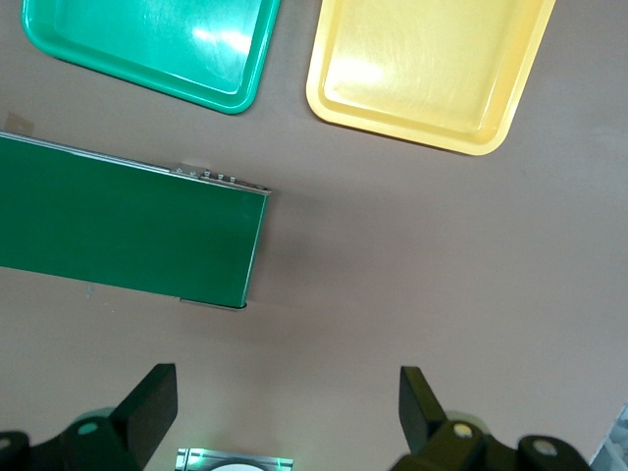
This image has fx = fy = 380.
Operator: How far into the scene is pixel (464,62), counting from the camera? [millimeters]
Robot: About 475 mm from the camera.
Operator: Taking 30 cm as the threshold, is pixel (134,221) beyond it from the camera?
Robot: Yep
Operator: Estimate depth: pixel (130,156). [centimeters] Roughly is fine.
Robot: Maybe 48 cm.
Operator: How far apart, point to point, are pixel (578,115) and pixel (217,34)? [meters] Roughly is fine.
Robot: Approximately 0.48 m.
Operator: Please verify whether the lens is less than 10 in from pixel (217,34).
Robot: Nope
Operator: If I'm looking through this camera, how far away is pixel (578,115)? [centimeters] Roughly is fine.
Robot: Its depth is about 51 cm.
